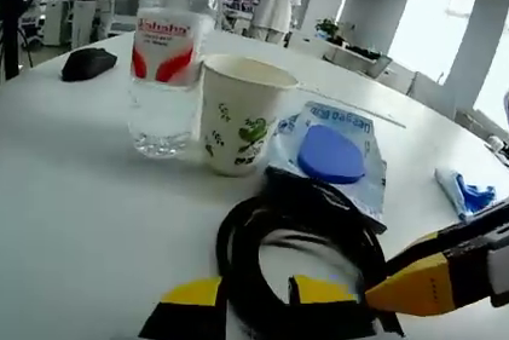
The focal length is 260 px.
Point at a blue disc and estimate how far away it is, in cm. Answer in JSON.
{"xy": [330, 159], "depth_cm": 25.0}
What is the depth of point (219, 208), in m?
0.172
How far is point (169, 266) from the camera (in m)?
0.125
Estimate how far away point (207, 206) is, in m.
0.170
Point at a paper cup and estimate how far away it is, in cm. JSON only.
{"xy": [244, 88], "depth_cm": 15.3}
